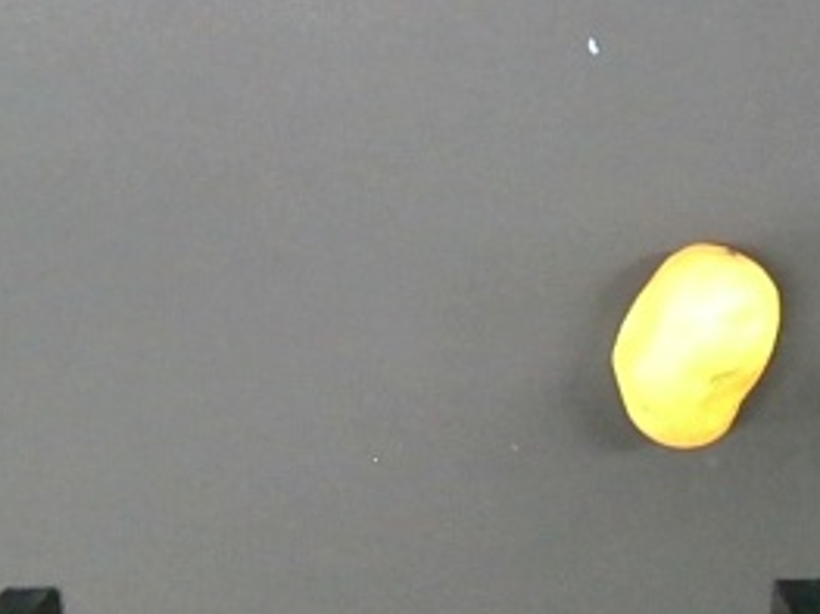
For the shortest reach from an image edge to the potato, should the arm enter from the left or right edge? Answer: Right
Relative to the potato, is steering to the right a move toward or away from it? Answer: Toward
